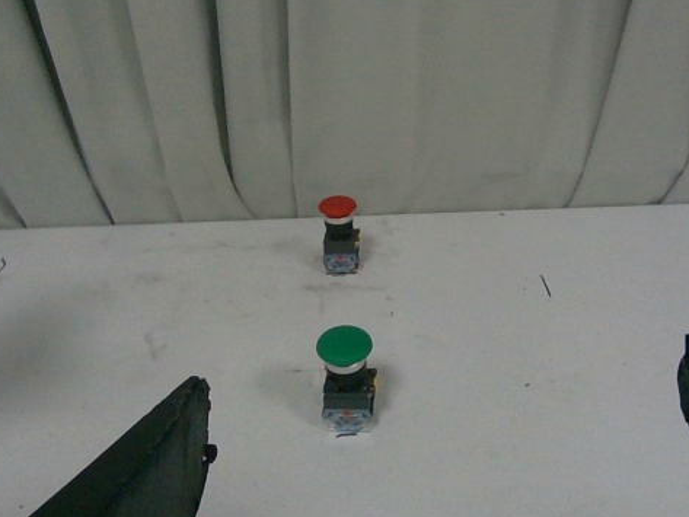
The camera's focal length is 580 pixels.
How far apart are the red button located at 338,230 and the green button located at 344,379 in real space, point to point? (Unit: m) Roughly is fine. 0.21 m
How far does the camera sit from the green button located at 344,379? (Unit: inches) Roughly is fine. 16 in
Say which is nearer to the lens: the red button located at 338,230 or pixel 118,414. Pixel 118,414
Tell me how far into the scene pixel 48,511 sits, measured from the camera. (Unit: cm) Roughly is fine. 7 cm
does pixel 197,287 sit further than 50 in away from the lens No
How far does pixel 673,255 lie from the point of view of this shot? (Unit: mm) 606 mm
